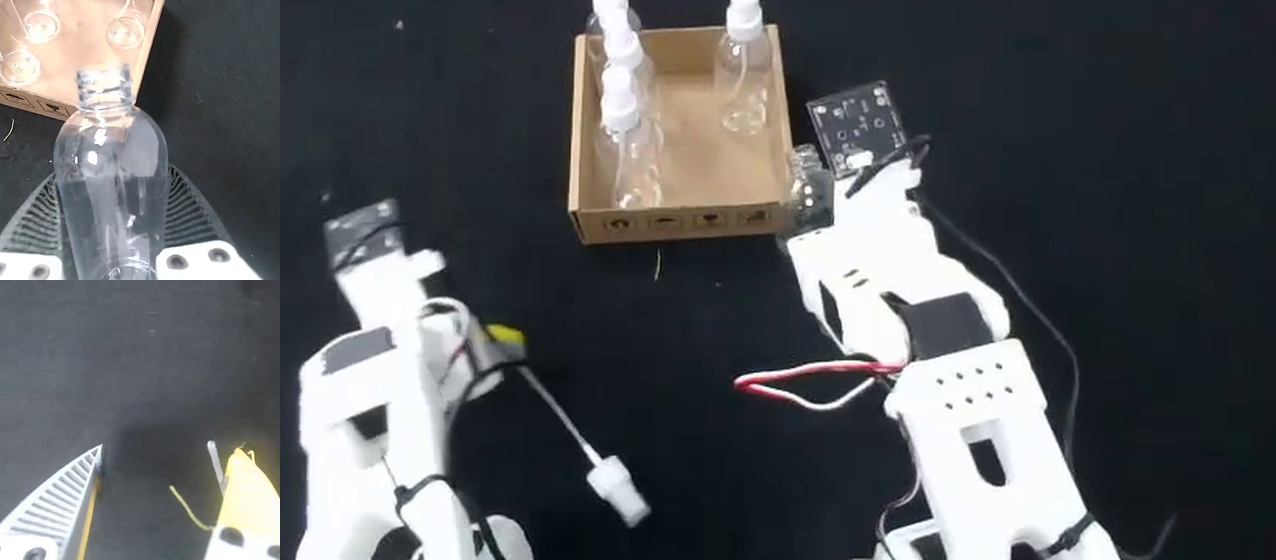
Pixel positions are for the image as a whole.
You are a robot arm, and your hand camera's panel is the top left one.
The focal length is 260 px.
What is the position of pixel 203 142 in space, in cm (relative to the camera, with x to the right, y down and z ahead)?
(5.6, 0.2, 23.6)

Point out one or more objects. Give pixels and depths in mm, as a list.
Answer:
- cardboard box (87, 43): 254 mm

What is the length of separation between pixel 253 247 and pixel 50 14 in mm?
276

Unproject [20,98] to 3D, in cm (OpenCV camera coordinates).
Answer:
(-9.4, -3.2, 20.6)

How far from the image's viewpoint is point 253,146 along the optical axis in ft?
0.782

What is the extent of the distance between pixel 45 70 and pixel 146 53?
10.2 cm

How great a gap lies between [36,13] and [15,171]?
0.156m

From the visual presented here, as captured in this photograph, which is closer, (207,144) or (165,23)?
(207,144)

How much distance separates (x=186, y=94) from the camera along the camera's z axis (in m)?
0.249

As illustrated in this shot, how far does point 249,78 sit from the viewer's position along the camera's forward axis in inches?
10.17

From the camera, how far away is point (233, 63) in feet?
0.858

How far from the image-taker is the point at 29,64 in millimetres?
241

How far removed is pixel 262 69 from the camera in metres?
0.262

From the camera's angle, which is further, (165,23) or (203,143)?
(165,23)

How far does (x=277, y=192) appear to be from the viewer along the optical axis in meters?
0.228

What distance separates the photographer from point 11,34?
0.817ft

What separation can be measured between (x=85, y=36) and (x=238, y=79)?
153mm
